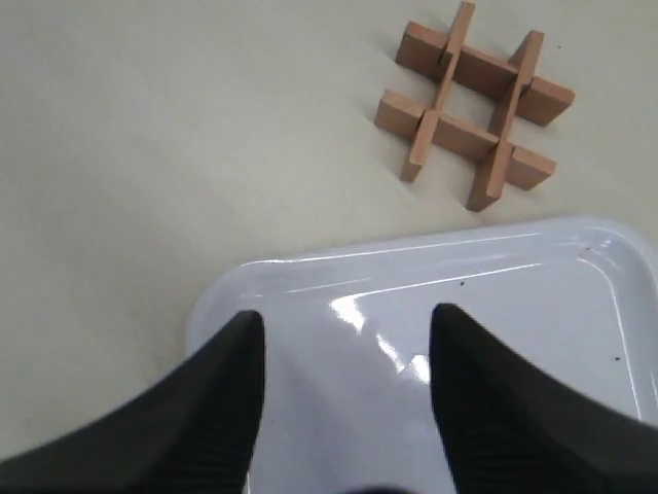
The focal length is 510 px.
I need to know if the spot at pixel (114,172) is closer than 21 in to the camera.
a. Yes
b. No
a
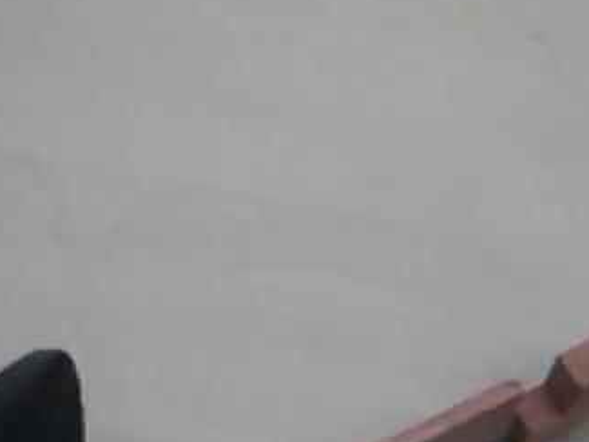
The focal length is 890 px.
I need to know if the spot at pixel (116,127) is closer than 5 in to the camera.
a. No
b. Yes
a
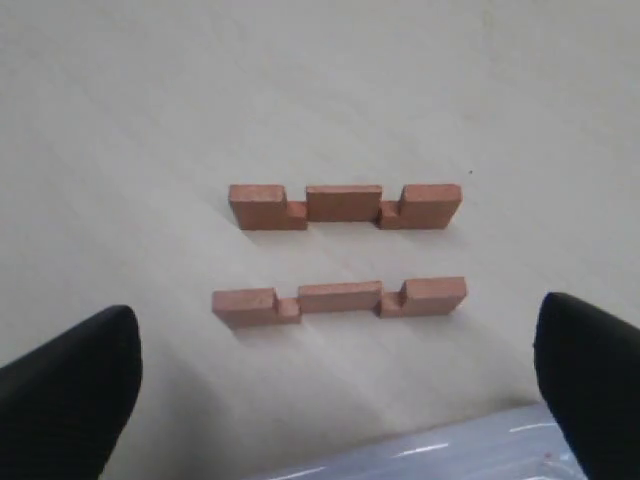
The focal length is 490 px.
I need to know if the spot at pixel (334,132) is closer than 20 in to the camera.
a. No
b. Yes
b
